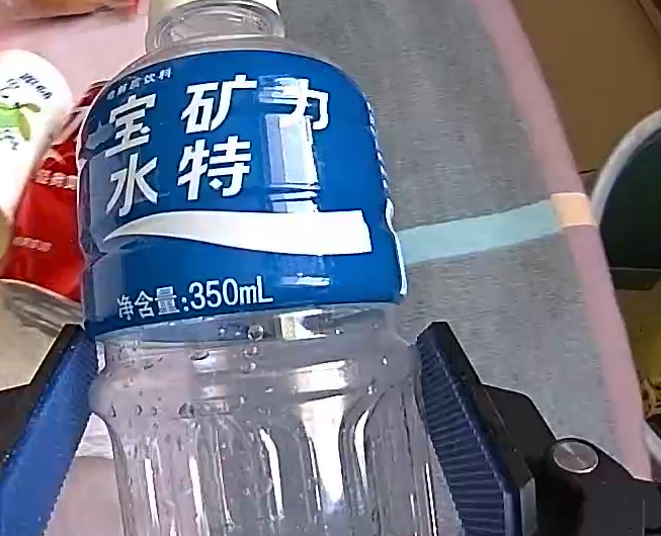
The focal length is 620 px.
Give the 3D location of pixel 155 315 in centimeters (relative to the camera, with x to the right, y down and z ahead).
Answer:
(-2.7, 0.8, 9.5)

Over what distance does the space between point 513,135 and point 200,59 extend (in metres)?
0.192

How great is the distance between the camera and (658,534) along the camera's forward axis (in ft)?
0.242

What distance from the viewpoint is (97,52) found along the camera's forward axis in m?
0.303

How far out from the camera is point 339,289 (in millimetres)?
99

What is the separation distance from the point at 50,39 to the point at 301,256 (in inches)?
11.44

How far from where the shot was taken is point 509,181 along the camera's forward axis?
25.5 centimetres

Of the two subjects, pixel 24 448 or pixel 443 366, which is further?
pixel 443 366

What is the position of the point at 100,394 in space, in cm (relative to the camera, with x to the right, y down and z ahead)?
(-4.0, 2.3, 10.3)

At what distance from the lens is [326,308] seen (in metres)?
0.100

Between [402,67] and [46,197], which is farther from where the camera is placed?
[402,67]

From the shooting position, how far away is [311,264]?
3.84 inches

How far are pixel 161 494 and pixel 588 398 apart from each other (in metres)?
0.176

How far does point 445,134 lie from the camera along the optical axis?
0.874 feet

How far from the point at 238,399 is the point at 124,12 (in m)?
0.288

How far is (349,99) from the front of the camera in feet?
0.368

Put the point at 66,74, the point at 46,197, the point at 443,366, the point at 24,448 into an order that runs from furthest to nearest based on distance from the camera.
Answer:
1. the point at 66,74
2. the point at 46,197
3. the point at 443,366
4. the point at 24,448

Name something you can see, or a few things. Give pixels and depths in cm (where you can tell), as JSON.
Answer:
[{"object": "empty clear water bottle", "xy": [256, 339]}, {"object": "red can", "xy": [49, 228], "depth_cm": 21.1}]
